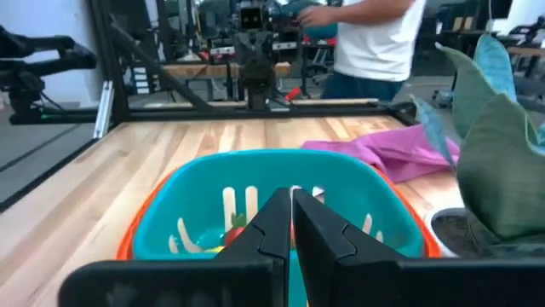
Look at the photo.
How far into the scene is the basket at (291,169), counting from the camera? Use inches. 12.4 in
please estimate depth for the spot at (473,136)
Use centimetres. 14.6 cm
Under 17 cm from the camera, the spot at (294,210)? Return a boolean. True
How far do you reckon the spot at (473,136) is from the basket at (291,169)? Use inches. 7.5 in
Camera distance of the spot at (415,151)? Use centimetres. 46.1 cm
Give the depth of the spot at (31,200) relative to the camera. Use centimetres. 40.6 cm
